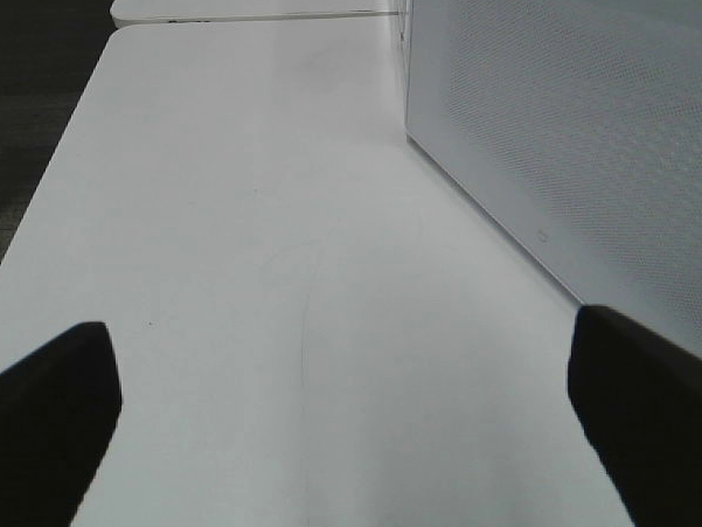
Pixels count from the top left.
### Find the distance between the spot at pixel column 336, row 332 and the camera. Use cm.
43cm.

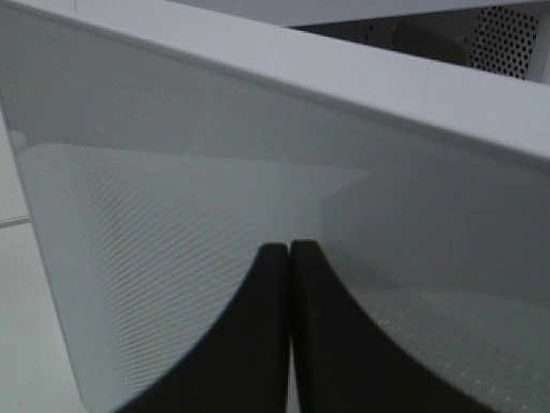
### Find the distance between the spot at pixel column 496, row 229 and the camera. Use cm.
10cm.

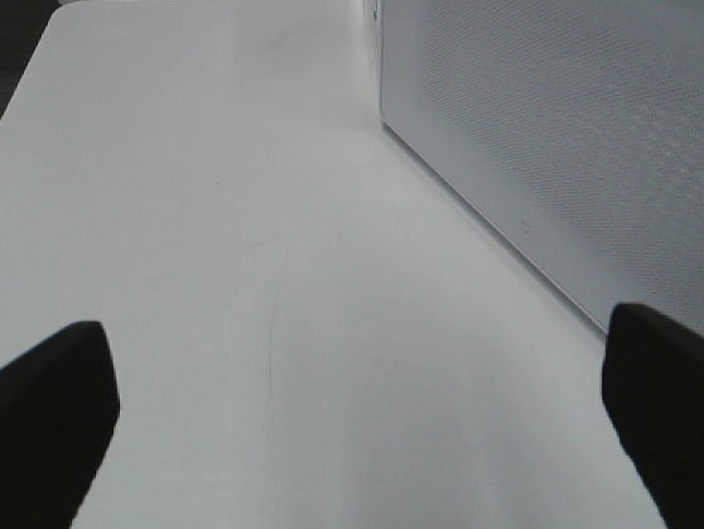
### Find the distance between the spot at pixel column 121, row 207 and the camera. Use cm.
48cm.

